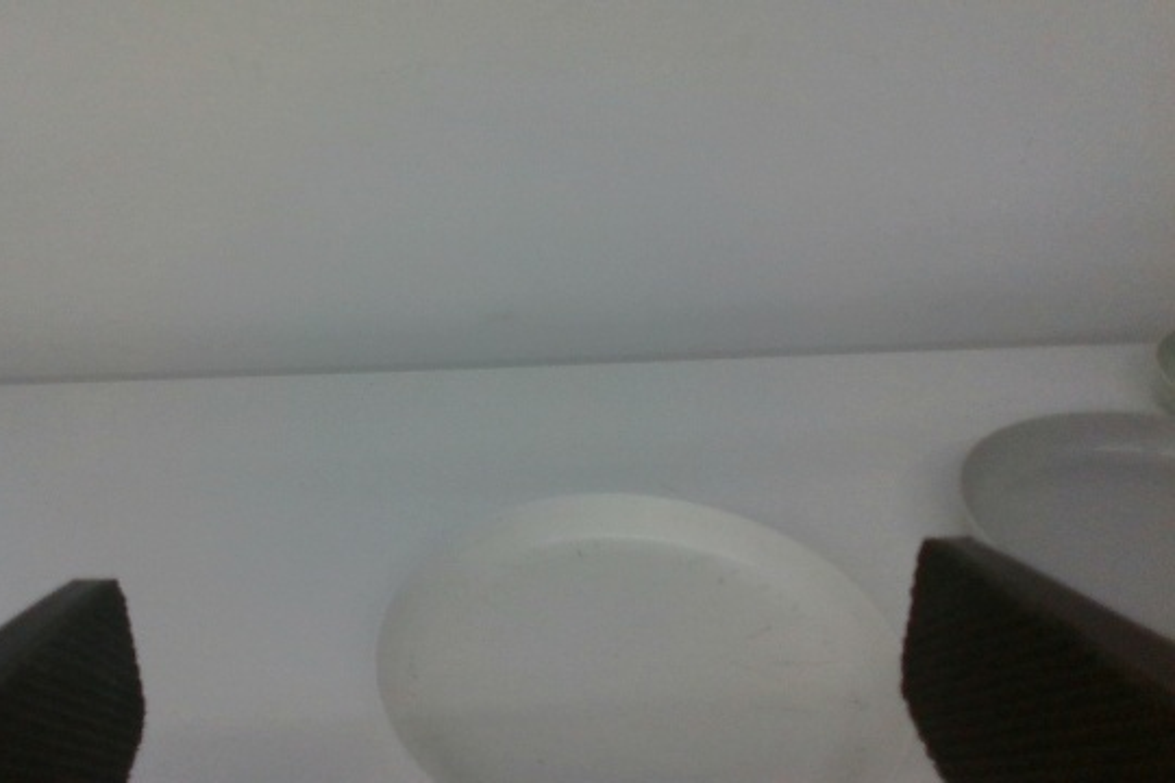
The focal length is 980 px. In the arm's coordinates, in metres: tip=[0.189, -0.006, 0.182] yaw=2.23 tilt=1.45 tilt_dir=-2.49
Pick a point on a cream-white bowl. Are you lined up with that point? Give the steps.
Cream-white bowl: at (642, 631)
Spot straight below the gripper: below the picture
Offset right in the picture: about 0.063 m
Offset up in the picture: about 0.195 m
Picture right, in the arm's axes = (cos(yaw), sin(yaw)) = (cos(2.23), sin(2.23)) = (-0.612, 0.790)
Picture up, in the arm's axes = (-sin(yaw), cos(yaw)) = (-0.790, -0.612)
Move = offset right * picture right + offset up * picture up = 0.063 * (-0.612, 0.790) + 0.195 * (-0.790, -0.612) = (-0.193, -0.070) m
Goal = tip + move = (0.189, -0.006) + (-0.193, -0.070) = (-0.004, -0.076) m
Distance to move = sqrt((-0.193)^2 + (-0.070)^2) = 0.205 m
Lined up (within 0.02 m)? 0.205 >= 0.02, so no
